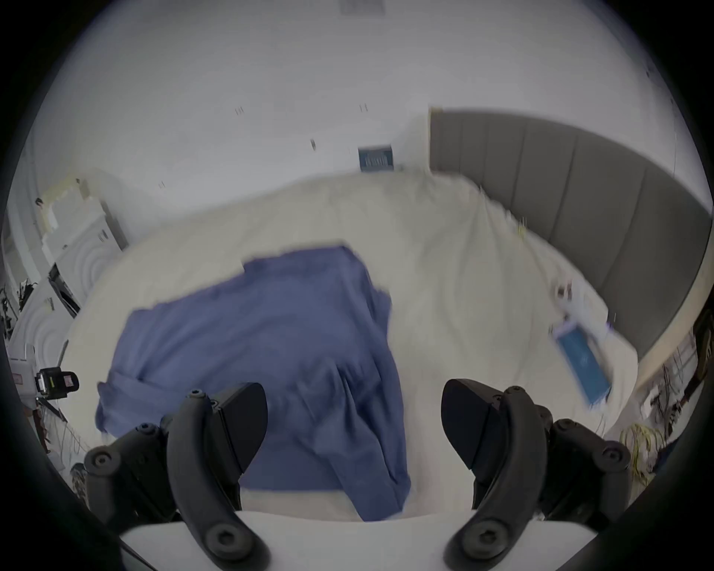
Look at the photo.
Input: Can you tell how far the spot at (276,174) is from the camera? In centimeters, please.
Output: Its depth is about 96.9 cm.
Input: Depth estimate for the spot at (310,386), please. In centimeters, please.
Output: Looks like 24.6 cm.
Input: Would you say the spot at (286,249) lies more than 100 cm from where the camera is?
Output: no
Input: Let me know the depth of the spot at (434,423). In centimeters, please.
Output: It's roughly 20.1 cm from the lens.
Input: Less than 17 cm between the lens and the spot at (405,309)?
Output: no
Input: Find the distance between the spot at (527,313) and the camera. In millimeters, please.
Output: Roughly 277 mm from the viewpoint.
